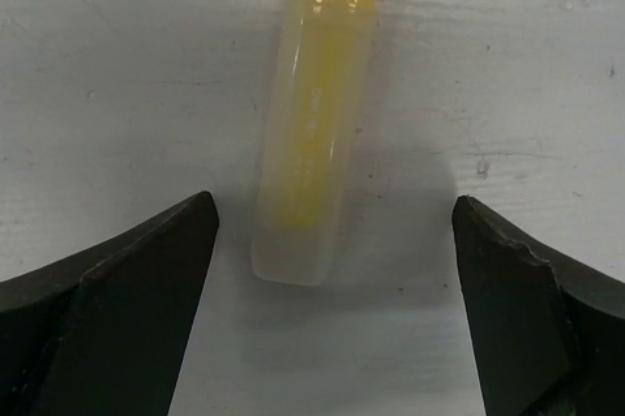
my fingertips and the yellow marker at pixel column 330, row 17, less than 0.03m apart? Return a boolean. False
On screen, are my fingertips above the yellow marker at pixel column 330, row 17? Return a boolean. False
